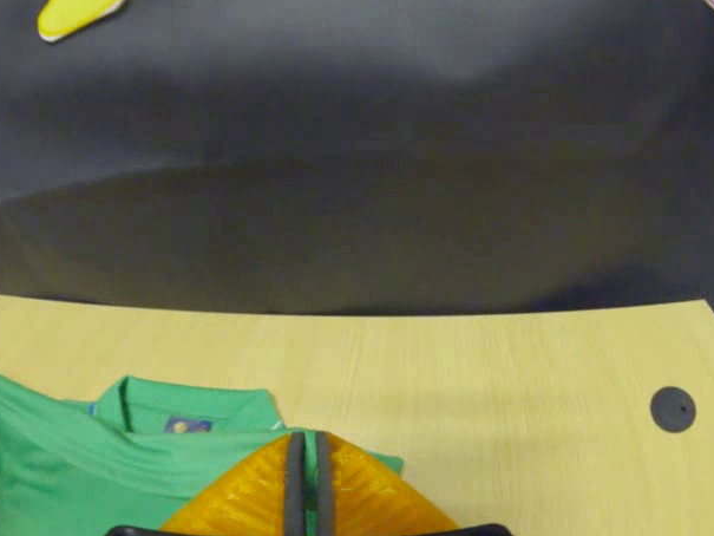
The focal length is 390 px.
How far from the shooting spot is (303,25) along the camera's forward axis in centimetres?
19.6

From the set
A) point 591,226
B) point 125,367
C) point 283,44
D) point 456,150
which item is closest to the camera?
point 283,44

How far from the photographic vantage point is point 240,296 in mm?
367

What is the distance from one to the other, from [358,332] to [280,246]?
116 mm

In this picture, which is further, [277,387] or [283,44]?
[277,387]

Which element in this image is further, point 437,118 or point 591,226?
point 591,226

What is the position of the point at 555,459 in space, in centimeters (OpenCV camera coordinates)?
(15.0, 15.3, 21.2)

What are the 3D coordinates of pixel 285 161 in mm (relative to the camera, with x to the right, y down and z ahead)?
(-51, -89, 262)

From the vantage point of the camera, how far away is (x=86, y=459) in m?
0.195

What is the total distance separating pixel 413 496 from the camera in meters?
0.089

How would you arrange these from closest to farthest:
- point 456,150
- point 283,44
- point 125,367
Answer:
1. point 283,44
2. point 456,150
3. point 125,367

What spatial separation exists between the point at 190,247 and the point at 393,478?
11.71 inches

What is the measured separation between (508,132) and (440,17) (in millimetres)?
100

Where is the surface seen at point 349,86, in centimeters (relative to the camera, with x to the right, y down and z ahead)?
(-0.1, -13.5, 22.2)

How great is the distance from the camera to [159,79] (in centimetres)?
22.1

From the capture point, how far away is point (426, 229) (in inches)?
11.62

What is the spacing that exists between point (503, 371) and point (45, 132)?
0.487 meters

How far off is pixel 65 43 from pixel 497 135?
363mm

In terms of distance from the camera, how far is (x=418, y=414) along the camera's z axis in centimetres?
26.5

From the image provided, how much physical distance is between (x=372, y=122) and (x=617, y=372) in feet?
1.023

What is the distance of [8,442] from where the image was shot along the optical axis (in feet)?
0.614

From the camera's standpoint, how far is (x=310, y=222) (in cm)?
29.9

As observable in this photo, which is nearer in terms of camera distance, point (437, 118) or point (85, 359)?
point (437, 118)
